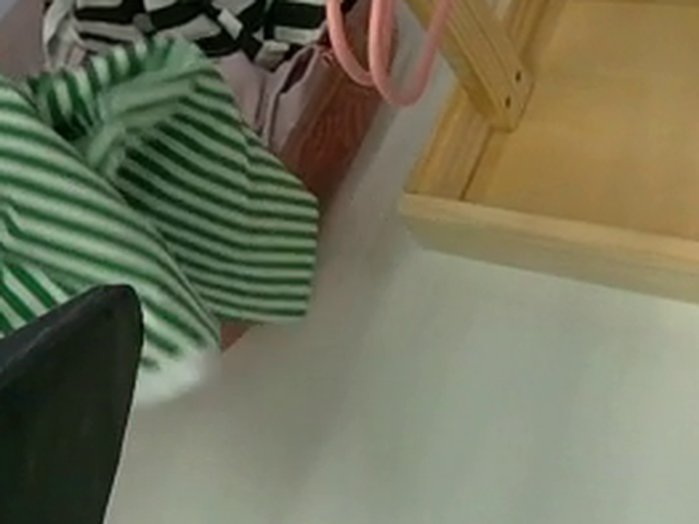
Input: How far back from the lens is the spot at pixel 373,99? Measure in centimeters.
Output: 77.1
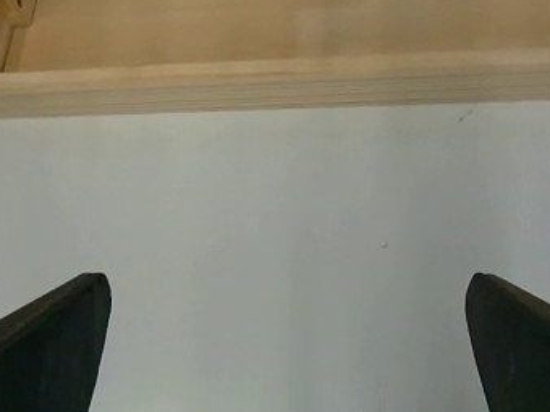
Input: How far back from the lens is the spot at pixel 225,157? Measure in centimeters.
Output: 53.0
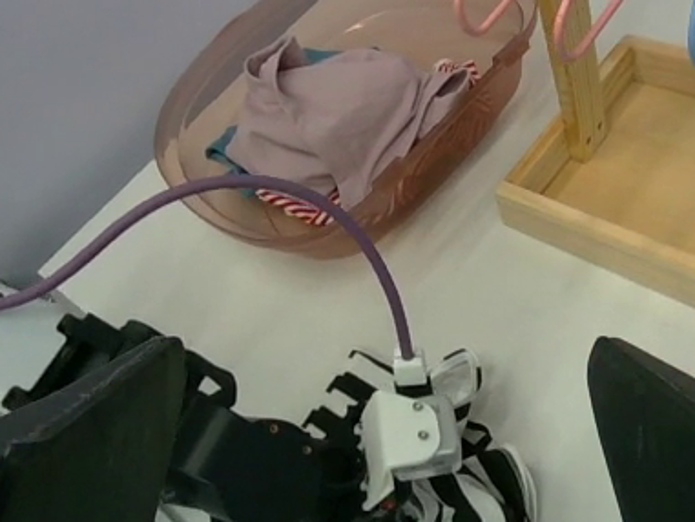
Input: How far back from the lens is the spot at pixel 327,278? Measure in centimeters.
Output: 73.5
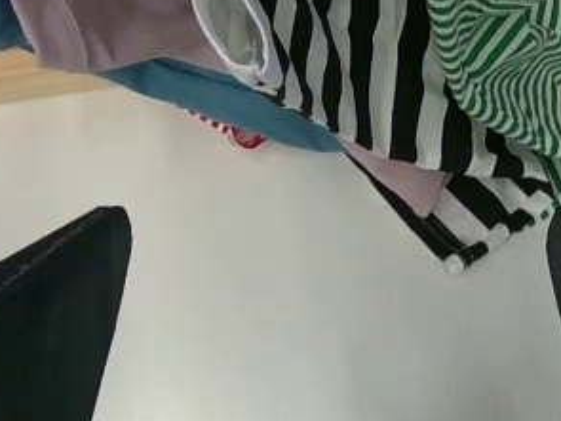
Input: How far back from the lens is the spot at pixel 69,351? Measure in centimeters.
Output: 12.5
